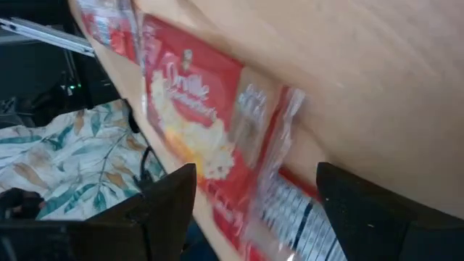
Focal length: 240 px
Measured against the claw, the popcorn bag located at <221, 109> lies left.
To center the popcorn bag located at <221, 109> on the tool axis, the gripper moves 2 centimeters left and 2 centimeters up.
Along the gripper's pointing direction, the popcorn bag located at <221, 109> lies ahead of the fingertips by 3 centimeters.
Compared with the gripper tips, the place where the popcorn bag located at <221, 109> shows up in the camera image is higher.
